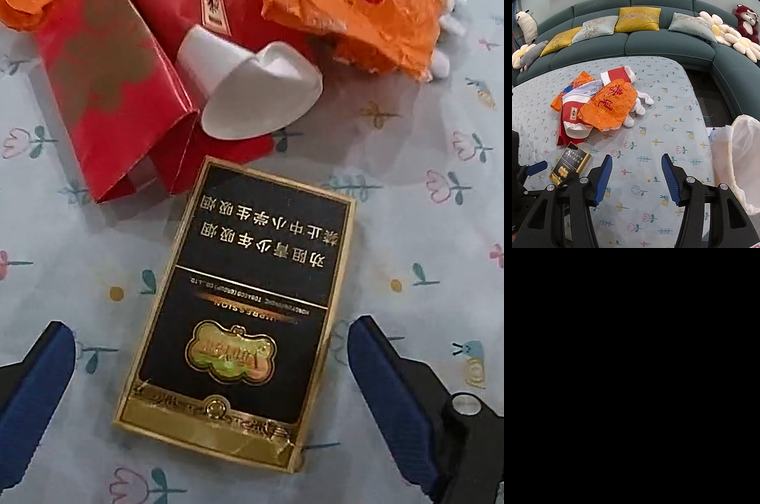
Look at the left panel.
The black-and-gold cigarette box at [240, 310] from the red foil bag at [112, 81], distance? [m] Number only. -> 0.082
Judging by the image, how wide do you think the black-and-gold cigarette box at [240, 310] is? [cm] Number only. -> 5.2
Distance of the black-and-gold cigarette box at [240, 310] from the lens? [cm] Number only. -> 11.9
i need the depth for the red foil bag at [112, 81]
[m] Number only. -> 0.127
